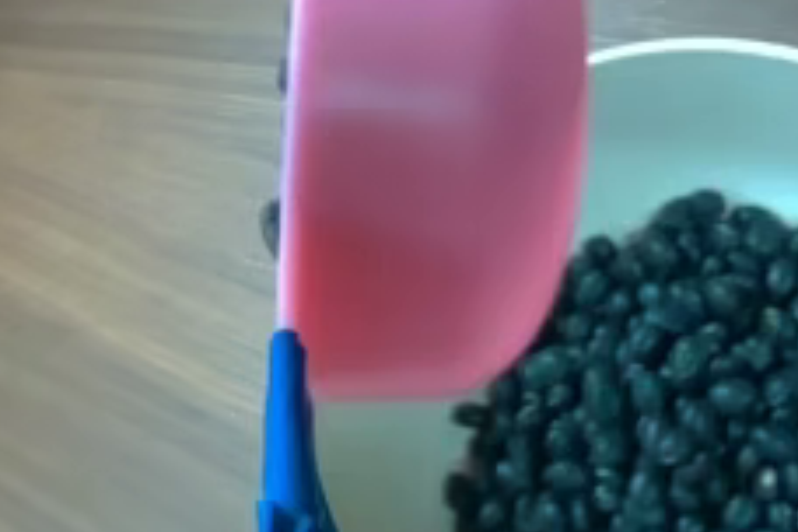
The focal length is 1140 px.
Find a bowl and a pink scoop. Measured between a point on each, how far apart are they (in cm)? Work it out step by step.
Bowl: pixel (743, 117), depth ≈ 24.8 cm
Pink scoop: pixel (435, 127), depth ≈ 11.6 cm
Gap in the image plane ≈ 8.4 cm
Depth gap = 24.8 - 11.6 = 13.2 cm
Distance = sqrt(gap in the image plane^2 + depth gap^2) = sqrt(8.4^2 + 13.2^2) = 15.6 cm
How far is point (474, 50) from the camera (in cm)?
11.7
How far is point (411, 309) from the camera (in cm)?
12.2
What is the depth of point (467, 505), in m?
0.298
